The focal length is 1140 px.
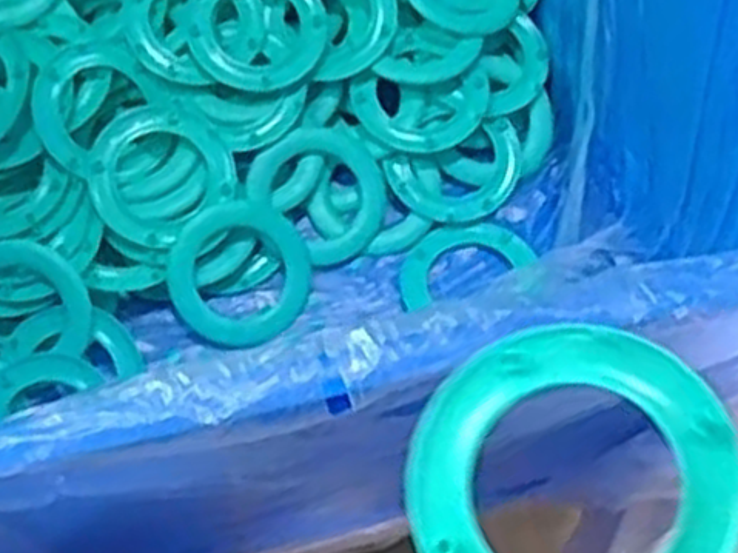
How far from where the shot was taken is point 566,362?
380mm

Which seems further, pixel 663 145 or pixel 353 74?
pixel 353 74

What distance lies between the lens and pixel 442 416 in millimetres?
387

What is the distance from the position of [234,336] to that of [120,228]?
11.5 cm

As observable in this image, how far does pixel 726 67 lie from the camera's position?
655 millimetres

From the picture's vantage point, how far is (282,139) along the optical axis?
889 millimetres

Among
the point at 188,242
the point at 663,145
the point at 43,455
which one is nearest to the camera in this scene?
the point at 43,455

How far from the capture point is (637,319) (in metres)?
0.458

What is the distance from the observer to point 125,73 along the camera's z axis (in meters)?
0.879

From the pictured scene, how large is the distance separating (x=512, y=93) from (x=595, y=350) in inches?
22.15

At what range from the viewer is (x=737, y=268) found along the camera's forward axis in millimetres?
474

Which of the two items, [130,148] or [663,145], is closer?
[663,145]

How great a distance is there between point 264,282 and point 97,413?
1.430 ft

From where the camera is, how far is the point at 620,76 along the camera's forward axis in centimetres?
79.3

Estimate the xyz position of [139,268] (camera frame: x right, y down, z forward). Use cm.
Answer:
(-17.1, -0.6, 85.1)

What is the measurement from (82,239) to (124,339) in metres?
0.082

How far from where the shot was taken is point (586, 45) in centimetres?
83.1

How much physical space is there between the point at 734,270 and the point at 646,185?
1.071ft

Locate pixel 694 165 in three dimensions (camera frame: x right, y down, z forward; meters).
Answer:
(0.201, -0.068, 0.711)

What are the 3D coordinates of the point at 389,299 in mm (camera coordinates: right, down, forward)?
(15, 18, 869)

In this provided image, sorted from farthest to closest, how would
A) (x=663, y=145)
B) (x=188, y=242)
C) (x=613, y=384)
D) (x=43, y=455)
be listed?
(x=188, y=242) → (x=663, y=145) → (x=43, y=455) → (x=613, y=384)

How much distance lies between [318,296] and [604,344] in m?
0.506
